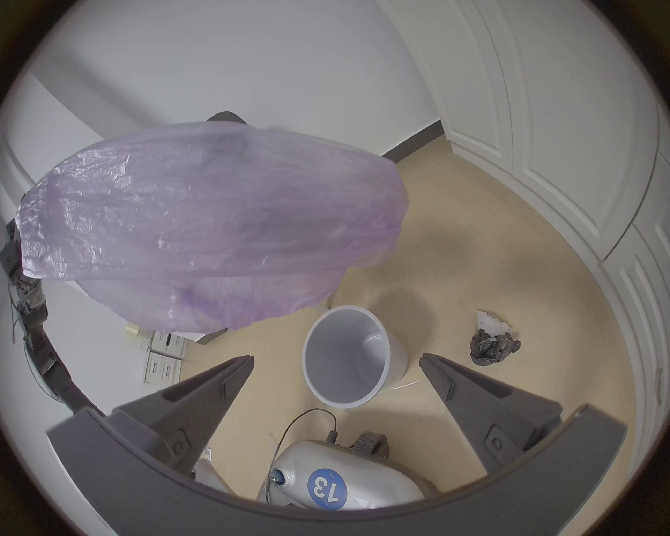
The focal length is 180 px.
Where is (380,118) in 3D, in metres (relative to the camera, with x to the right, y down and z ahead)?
(0.232, -0.758, 0.734)

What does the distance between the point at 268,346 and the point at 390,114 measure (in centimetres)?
136.7

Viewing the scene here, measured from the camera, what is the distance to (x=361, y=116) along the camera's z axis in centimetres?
71.8

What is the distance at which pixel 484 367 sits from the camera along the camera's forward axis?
34.5 cm

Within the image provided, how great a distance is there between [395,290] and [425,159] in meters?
0.729

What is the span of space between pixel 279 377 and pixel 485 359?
803 mm

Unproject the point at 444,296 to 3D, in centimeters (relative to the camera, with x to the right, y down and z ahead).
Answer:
(33.8, 8.5, 50.1)

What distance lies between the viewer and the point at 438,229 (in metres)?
0.608

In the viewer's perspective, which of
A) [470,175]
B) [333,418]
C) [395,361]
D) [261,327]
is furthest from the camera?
[261,327]

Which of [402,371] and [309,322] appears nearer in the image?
[402,371]

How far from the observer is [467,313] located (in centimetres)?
43.8

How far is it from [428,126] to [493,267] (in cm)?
85.7

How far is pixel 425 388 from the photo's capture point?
16.35 inches

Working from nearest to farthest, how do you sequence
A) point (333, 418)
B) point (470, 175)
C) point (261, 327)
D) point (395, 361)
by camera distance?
point (395, 361) < point (333, 418) < point (470, 175) < point (261, 327)

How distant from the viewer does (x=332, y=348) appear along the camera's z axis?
0.501m

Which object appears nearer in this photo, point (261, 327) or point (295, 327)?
point (295, 327)

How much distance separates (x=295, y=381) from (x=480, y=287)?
0.776m

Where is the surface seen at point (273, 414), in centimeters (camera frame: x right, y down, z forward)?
(-28.3, 66.7, 66.6)

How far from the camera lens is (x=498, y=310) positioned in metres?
0.384

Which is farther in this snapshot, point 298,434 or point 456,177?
point 456,177

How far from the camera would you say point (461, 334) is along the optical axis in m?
0.423

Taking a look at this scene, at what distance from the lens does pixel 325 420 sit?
0.532m

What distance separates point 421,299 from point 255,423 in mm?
979
